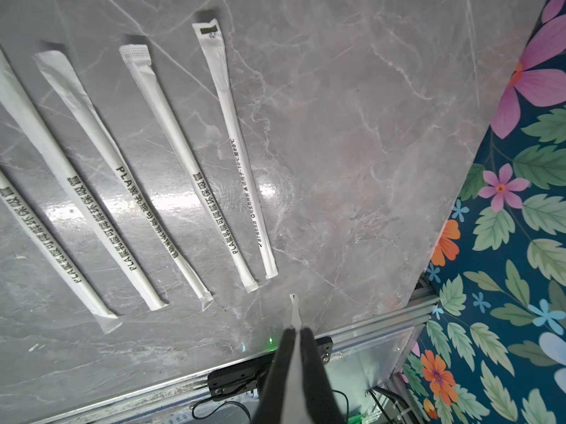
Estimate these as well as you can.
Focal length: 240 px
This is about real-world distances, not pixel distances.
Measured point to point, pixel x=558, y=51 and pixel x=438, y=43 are 180 mm apart.
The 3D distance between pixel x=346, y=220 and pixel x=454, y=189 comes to 150 mm.
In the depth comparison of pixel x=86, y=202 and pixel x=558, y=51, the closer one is pixel x=86, y=202.
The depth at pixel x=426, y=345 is 498 mm.
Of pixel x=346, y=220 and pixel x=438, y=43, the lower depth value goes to pixel x=438, y=43.
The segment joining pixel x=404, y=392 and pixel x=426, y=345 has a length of 155 mm.
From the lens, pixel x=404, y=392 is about 566 mm away.
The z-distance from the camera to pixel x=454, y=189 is 294 mm.
